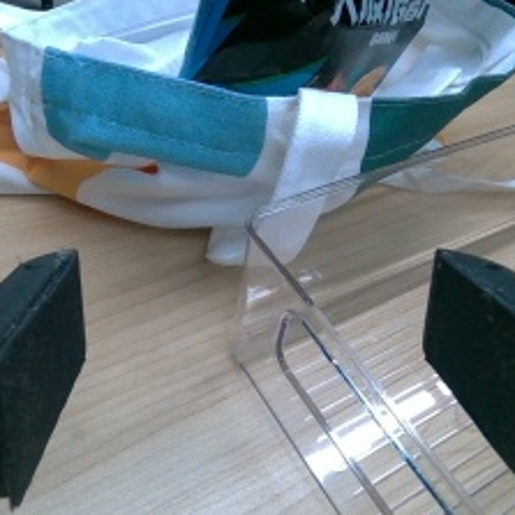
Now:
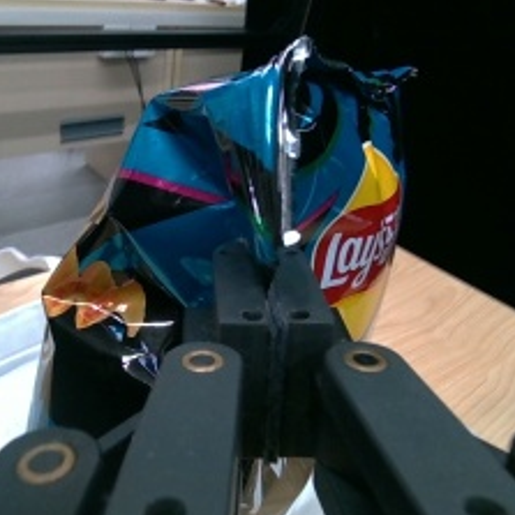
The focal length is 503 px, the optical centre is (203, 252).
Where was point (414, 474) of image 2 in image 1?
on the gripper
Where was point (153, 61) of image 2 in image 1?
out of view
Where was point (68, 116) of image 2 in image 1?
out of view
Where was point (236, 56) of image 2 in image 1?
out of view
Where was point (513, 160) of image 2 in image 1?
out of view
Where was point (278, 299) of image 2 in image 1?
on the gripper
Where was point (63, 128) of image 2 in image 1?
out of view
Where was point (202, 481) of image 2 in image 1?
on the gripper
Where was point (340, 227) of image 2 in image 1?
out of view
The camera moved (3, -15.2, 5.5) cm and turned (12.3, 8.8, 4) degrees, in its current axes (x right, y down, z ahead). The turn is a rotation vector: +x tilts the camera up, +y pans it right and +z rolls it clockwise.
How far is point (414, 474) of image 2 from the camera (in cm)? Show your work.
In image 1: it moves with the camera, so can't triangulate
Estimated depth ≈ 5.2 cm
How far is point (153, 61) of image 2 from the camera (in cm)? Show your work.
In image 1: out of view, so can't triangulate
Estimated depth ≈ 150.8 cm
